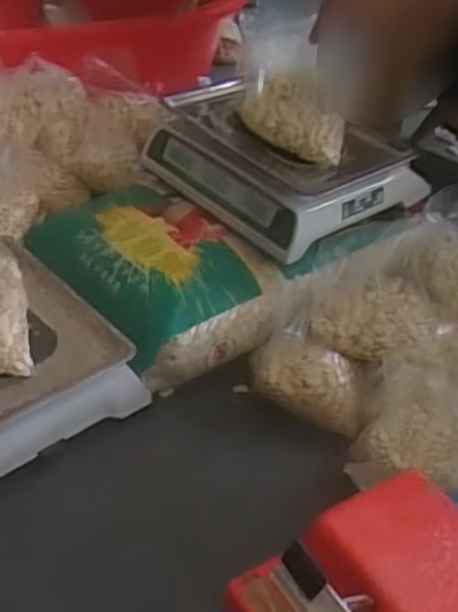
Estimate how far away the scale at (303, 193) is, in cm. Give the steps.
Edges: (156, 130), (417, 202)
Real size ≈ 42.4 cm
Apparent size = sqrt((417 - 156)^2 + (202 - 130)^2) = 271 px
Focal length ≈ 730 px
Depth = focal length * real size / apparent size = 730 * 42.4 / 271 = 114.2 cm
